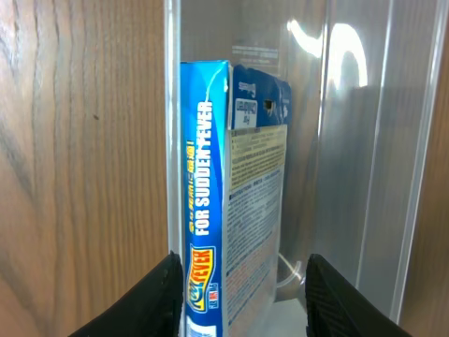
Would the tool's pointing direction hit within 1 in of the box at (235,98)? Answer yes or no.
no

Please estimate how far the box lies ahead of the gripper tips along its pointing axis. (in inches) Just the number.
2.4

